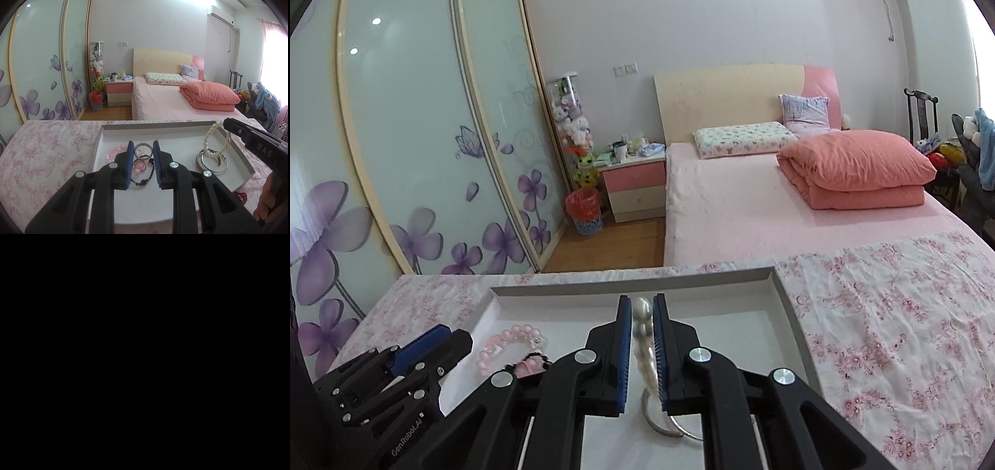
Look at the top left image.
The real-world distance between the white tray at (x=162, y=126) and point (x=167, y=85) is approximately 1.54 m.
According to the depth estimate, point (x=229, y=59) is 1.93 m from the camera.
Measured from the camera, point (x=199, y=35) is 1.63 m away.
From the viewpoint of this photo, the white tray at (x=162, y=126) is 0.27 m away.
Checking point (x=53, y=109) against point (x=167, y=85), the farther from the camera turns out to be point (x=167, y=85).
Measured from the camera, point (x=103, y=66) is 1.84 m away.
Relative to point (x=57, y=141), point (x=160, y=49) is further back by 1.56 m.
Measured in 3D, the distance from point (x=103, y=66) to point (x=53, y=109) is 1.31 m.
